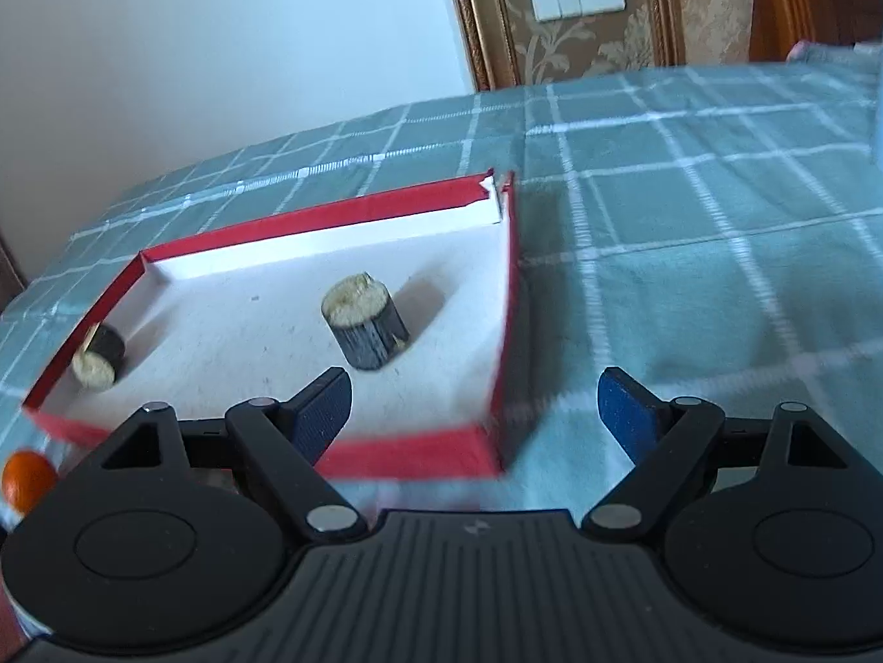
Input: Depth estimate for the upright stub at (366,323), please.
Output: ~21.7 cm
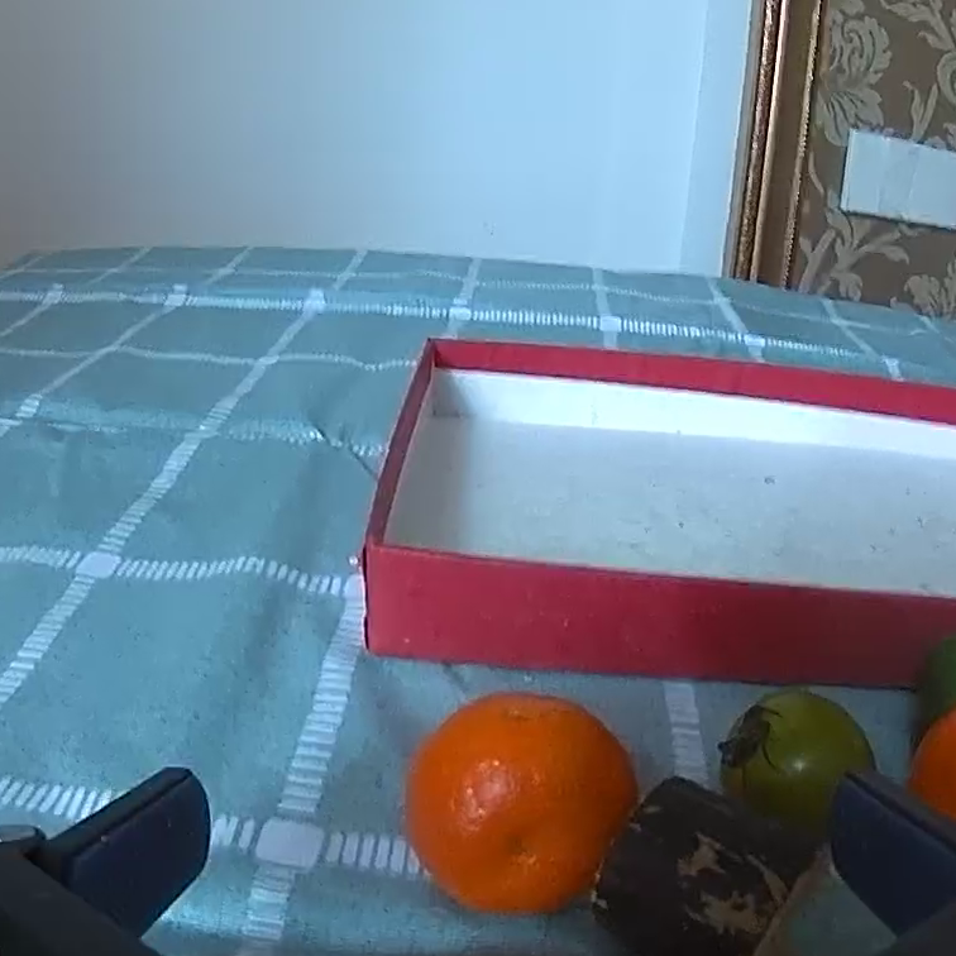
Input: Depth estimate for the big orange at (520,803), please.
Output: ~16.0 cm
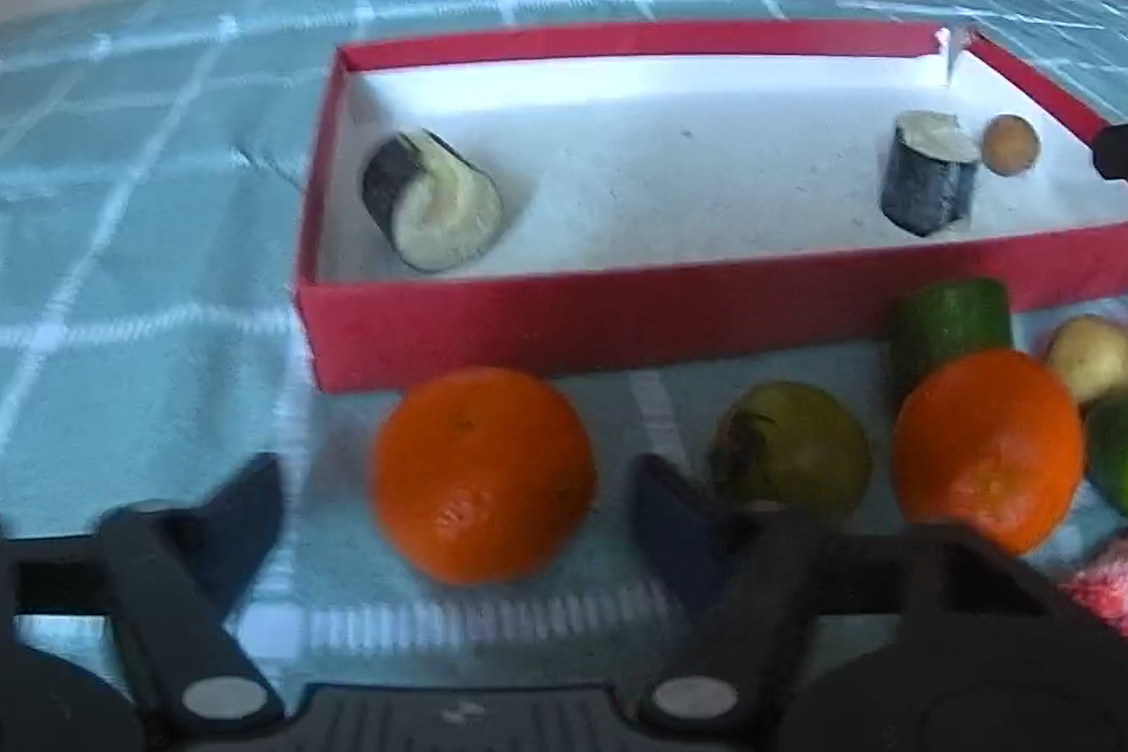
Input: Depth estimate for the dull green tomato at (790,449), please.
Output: ~14.2 cm
